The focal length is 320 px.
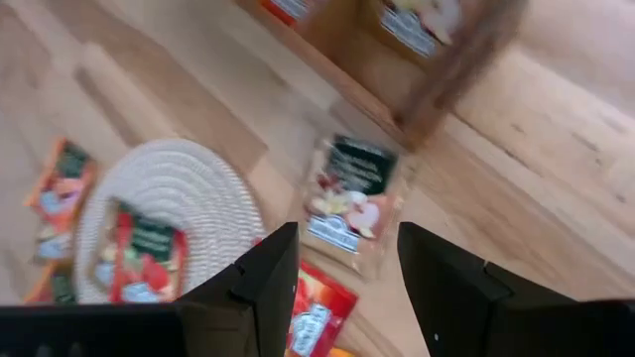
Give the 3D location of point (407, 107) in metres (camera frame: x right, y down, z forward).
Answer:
(0.036, -0.031, 0.138)

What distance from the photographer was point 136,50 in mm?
286

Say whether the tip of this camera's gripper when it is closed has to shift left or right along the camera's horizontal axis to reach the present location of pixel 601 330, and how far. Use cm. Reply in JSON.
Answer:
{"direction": "right", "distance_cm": 2.3}

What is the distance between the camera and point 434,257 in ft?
0.256

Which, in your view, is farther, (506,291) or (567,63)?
(567,63)

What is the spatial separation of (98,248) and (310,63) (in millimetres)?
240

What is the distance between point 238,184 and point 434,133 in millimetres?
135

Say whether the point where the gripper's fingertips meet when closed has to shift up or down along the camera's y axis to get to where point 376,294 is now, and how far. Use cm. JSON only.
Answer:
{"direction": "down", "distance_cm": 5.0}

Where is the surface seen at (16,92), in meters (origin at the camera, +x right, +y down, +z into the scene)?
(-0.343, -0.096, 0.355)

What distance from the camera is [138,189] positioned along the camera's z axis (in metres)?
0.262

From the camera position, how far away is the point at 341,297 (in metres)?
0.197

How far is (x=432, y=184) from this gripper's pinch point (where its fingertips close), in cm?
9.2

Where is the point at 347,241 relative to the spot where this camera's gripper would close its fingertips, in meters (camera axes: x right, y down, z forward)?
(0.004, 0.020, 0.088)

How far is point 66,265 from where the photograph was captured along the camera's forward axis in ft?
0.966

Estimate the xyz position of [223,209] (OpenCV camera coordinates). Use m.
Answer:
(-0.072, 0.022, 0.231)

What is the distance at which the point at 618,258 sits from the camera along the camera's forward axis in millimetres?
150

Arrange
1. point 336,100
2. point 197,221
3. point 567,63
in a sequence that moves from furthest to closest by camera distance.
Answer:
1. point 197,221
2. point 336,100
3. point 567,63

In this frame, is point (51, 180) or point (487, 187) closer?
point (487, 187)

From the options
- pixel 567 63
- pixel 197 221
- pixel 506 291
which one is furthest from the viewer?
pixel 197 221

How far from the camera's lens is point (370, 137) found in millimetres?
200

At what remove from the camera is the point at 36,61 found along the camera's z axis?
1.133ft

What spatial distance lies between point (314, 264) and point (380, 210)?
0.056 metres

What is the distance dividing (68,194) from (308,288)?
255mm

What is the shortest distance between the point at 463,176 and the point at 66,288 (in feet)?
1.136

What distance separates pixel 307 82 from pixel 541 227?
0.162 metres

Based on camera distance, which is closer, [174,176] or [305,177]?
[305,177]

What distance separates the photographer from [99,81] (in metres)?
0.302
